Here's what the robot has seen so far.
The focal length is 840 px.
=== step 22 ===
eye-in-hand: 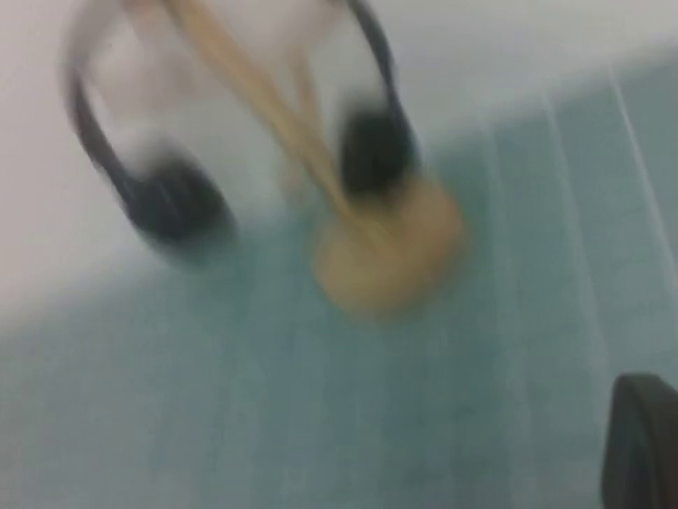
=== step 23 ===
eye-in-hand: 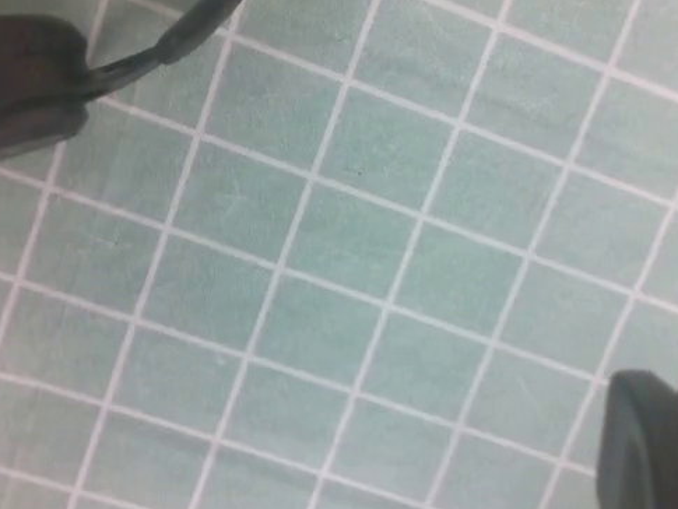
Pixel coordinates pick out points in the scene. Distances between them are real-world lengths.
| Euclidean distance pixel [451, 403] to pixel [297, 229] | 3.7 in |
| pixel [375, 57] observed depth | 12.6 in |
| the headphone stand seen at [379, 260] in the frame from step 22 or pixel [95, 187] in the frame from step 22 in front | the headphone stand seen at [379, 260] in the frame from step 22 |
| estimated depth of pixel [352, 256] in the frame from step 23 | 13.0 in |
